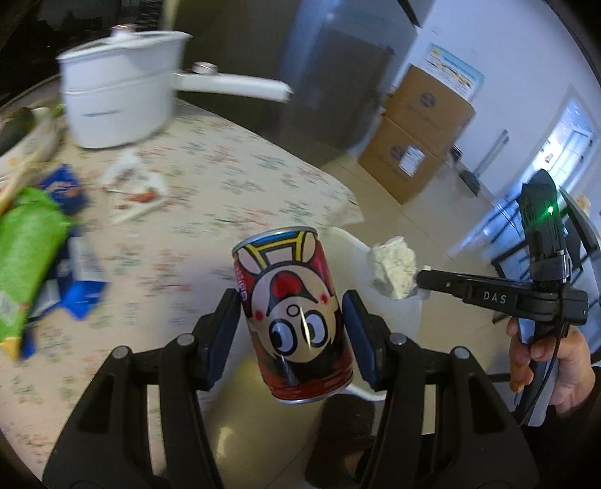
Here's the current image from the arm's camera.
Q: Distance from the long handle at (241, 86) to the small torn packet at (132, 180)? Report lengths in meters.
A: The real-world distance between the small torn packet at (132, 180) and the long handle at (241, 86) is approximately 0.25 m.
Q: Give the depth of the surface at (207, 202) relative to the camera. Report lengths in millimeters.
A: The estimated depth of the surface at (207, 202) from the camera is 272 mm.
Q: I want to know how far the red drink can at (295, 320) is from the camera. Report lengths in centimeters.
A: From the viewpoint of this photo, the red drink can at (295, 320) is 9 cm away.
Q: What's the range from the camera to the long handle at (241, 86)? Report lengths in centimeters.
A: The estimated depth of the long handle at (241, 86) from the camera is 34 cm.
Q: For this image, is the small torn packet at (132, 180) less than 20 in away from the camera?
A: yes
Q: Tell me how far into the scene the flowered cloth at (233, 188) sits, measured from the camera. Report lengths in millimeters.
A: In this image, the depth of the flowered cloth at (233, 188) is roughly 301 mm.
